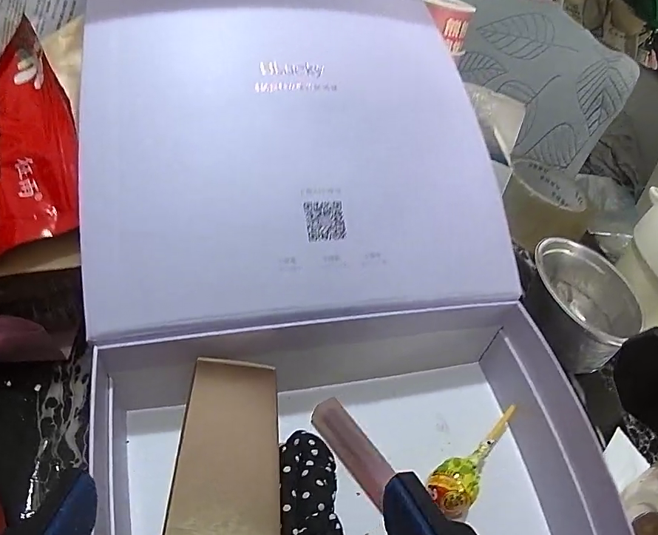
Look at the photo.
**What's the straight distance from pixel (284, 196) over to pixel (84, 40), in centimeters?**
14.3

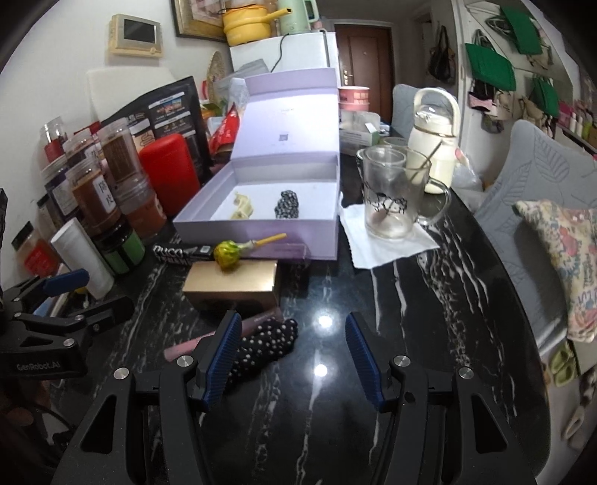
**What's the straight distance from pixel (149, 319) over to pixel (471, 153), in centimeters?**
231.8

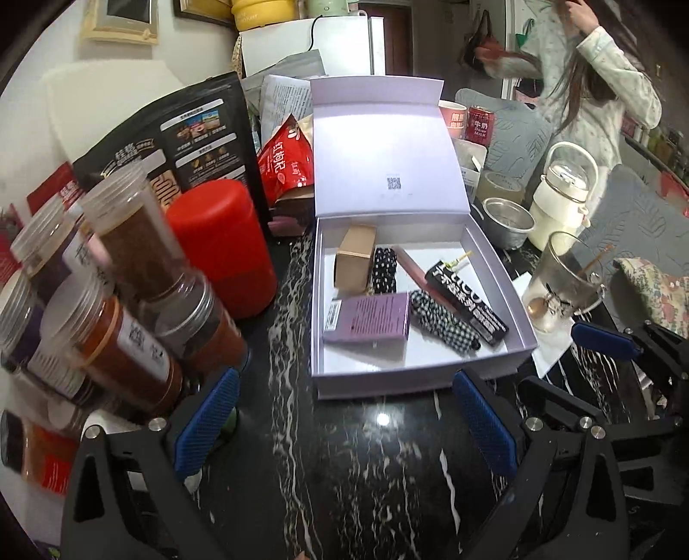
**What's the straight distance from pixel (367, 169) over to pixel (513, 441), in centimeters?**
36.2

